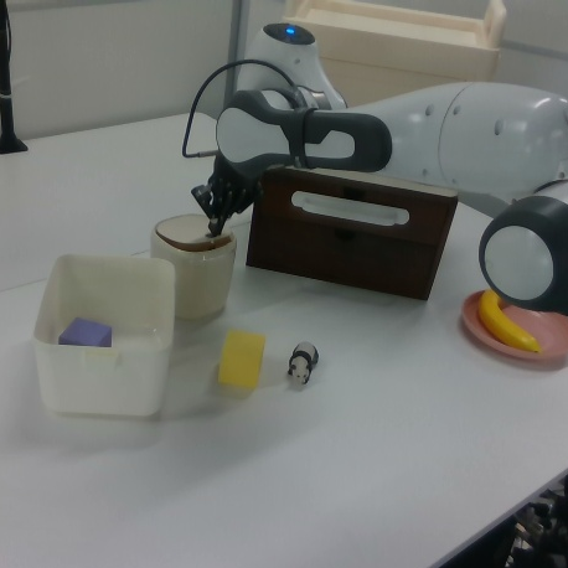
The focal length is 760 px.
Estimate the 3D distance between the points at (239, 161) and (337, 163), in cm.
14.5
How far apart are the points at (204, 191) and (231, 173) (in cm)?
5.8
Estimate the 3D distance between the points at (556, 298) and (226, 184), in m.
0.584
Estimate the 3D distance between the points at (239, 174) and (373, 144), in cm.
33.9
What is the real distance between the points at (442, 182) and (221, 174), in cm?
40.4
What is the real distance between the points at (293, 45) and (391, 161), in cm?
25.0
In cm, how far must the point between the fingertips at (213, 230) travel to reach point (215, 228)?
1.5
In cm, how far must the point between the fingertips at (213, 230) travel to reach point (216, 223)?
2.4
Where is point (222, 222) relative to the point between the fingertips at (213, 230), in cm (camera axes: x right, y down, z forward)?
1.4, -1.0, -2.3
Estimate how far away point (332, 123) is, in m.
0.809
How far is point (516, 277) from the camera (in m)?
0.653
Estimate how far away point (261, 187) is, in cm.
118.4
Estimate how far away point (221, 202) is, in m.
1.171
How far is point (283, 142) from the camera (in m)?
0.862
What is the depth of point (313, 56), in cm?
95.9
